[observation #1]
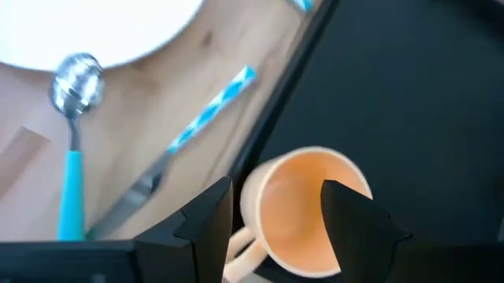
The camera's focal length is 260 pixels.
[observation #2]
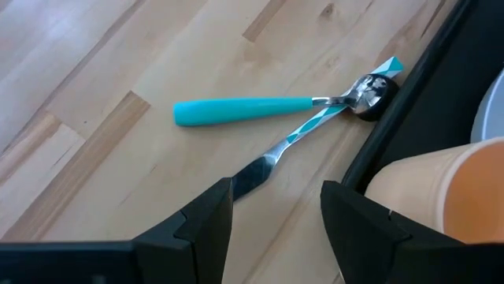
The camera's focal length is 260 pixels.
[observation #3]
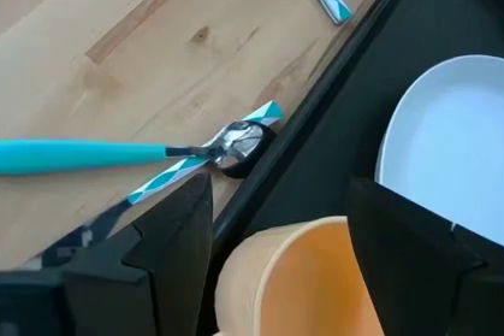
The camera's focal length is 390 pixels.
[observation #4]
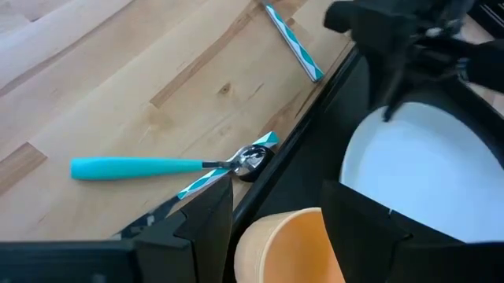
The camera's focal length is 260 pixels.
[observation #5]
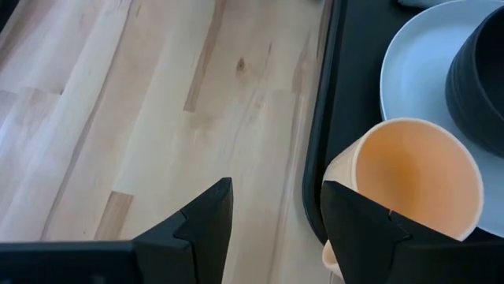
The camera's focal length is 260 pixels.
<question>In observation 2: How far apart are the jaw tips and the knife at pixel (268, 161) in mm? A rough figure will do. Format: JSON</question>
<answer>{"estimate_mm": 95}</answer>
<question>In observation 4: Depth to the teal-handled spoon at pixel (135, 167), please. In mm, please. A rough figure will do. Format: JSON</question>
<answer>{"estimate_mm": 229}</answer>
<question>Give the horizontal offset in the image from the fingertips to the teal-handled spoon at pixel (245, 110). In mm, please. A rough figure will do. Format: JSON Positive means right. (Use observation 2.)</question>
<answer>{"right_mm": -18}</answer>
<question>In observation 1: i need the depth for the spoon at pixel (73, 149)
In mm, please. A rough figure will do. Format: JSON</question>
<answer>{"estimate_mm": 222}</answer>
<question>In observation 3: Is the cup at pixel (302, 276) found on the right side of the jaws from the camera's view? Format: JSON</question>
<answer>{"estimate": true}</answer>
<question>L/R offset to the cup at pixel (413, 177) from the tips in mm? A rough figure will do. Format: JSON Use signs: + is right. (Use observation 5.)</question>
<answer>{"right_mm": 128}</answer>
